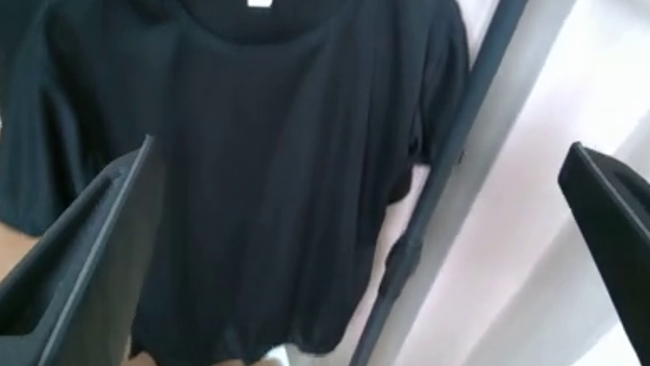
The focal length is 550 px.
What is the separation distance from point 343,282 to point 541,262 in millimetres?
288

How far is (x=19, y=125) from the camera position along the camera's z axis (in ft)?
1.627

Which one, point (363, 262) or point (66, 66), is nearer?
point (66, 66)

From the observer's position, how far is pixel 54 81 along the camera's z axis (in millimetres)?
476

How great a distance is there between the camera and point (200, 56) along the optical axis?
53.9cm

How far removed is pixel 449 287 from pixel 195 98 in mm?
527

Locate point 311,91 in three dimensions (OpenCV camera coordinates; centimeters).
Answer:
(-1.5, -10.1, 60.3)

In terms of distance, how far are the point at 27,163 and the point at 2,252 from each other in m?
1.036

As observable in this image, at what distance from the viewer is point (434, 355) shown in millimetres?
1025

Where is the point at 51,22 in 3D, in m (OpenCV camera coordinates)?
(-0.239, -0.140, 0.471)

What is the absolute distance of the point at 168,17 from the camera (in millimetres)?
509

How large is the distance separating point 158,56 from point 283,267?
0.375m

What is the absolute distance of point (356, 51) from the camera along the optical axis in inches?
23.35

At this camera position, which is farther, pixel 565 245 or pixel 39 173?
pixel 565 245

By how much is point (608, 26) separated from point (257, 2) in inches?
13.27

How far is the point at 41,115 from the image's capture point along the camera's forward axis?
486mm

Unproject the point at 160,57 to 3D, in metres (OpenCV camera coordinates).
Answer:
(-0.160, -0.121, 0.528)

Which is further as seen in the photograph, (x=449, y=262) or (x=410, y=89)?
(x=449, y=262)

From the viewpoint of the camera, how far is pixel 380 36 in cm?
59.3

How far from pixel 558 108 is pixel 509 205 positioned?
16.6 centimetres

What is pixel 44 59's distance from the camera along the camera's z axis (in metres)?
0.466
